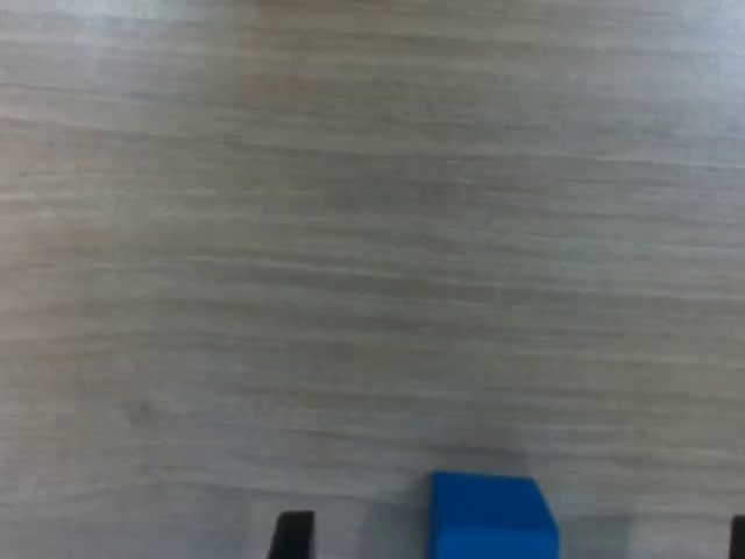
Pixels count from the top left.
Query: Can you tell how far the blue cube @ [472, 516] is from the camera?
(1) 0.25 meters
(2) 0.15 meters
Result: 2
